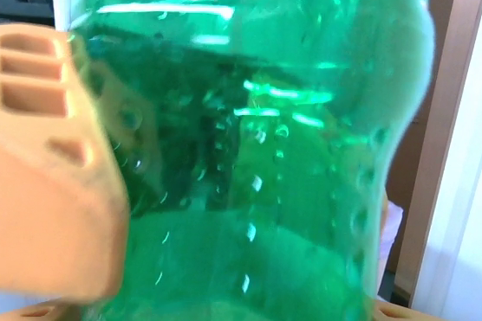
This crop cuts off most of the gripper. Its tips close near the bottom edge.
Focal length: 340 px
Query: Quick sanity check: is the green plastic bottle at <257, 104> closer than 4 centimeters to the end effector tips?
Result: no
